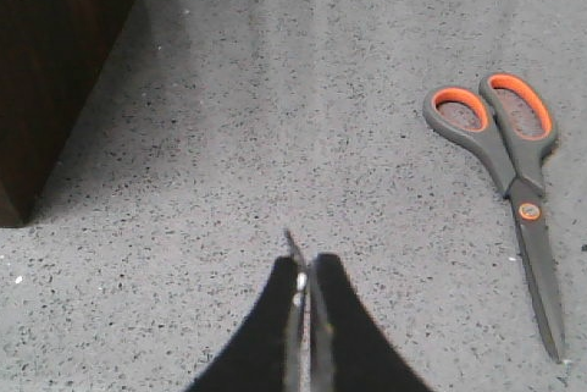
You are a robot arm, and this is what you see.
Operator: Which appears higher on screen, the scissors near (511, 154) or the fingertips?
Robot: the scissors near (511, 154)
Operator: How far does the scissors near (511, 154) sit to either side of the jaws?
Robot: right 121 mm
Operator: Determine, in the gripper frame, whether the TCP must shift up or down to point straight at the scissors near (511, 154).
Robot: down
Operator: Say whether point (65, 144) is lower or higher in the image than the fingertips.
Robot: higher
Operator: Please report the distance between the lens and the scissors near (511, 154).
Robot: roughly 353 mm
